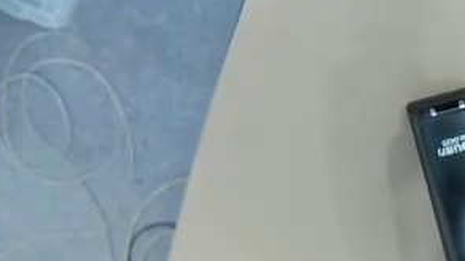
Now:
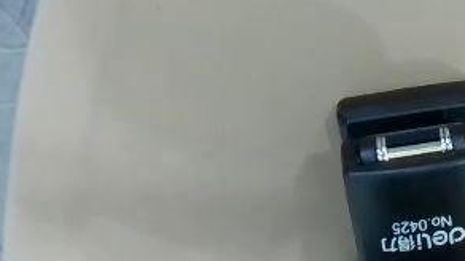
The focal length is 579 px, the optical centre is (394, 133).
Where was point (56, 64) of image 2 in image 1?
[226, 115]
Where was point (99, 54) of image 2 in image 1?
[253, 108]
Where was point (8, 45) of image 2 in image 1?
[58, 177]
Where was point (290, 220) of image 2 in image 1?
[363, 195]
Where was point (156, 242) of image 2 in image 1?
[282, 221]
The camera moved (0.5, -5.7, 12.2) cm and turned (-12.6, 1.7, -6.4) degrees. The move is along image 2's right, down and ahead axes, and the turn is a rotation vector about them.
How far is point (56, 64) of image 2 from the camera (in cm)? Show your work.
Same point in image 1: (226, 115)
Lens distortion: too large to triangulate
Depth by eye ≈ 13.0 cm
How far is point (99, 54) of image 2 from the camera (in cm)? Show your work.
Same point in image 1: (253, 108)
Lens distortion: too large to triangulate
Depth by eye ≈ 13.0 cm
